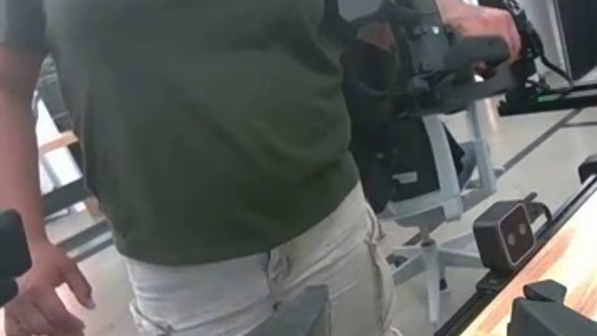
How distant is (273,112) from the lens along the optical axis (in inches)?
21.41

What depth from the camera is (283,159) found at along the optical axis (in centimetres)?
55.5

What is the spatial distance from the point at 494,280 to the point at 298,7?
1.040 ft

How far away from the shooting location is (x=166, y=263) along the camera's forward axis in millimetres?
563

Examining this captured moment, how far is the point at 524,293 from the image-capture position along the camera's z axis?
1.319 feet

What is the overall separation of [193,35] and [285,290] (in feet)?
0.905

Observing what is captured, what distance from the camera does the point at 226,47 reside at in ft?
1.729

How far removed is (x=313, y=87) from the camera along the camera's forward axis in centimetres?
56.7

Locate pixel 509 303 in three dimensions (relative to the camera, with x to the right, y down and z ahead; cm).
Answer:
(16.6, 10.6, 40.2)

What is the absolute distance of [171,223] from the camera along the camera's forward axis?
54.8 centimetres

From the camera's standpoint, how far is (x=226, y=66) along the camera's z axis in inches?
20.80

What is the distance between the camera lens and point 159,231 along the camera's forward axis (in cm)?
55.3

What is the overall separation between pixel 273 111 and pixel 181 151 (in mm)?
96

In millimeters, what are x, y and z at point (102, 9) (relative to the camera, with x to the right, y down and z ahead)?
(-165, -135, 499)

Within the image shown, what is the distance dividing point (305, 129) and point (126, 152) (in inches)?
6.82

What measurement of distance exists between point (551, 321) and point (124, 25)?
0.488 metres

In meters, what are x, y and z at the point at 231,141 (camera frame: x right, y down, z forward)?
(-0.062, -0.024, 0.534)
